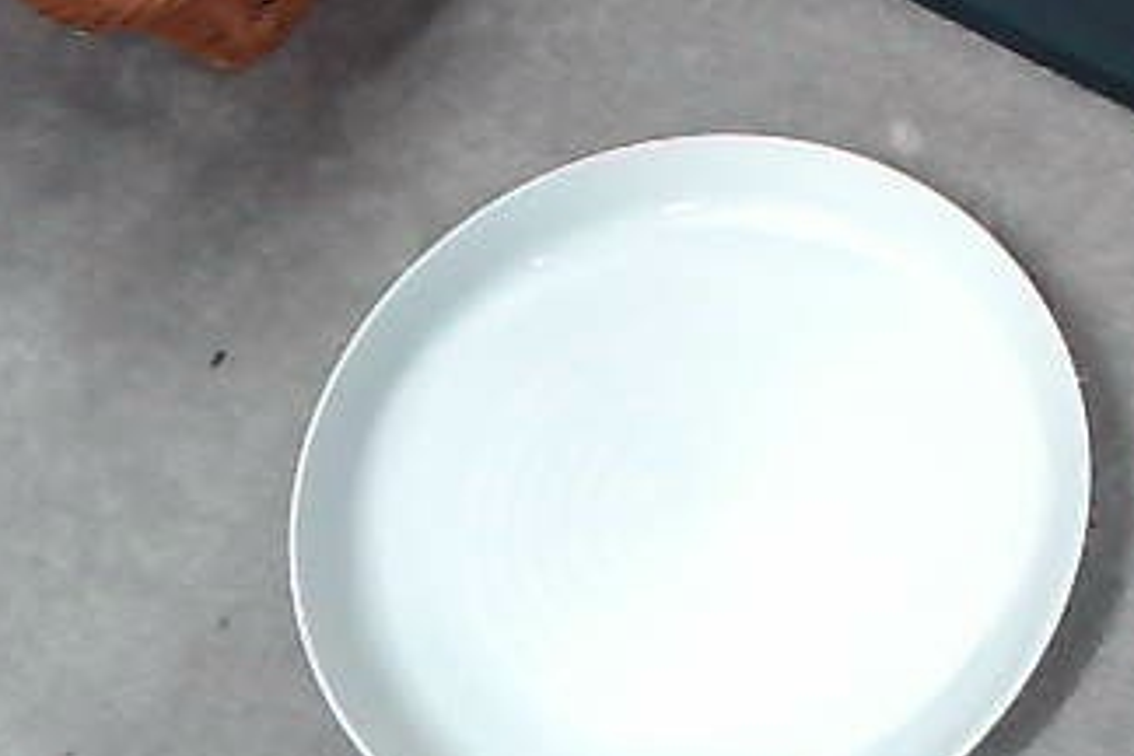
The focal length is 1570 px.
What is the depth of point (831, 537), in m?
0.361
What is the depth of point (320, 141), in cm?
44.4
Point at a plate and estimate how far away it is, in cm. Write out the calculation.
Location: (691, 505)
Edge pixels: (295, 511), (1086, 511)
Size in the image = 1086 - 295 = 791 px
True size ≈ 18.4 cm
Distance = focal length · true size / size in the image = 1570 · 18.4 / 791 = 36.5 cm
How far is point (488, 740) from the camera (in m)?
0.364
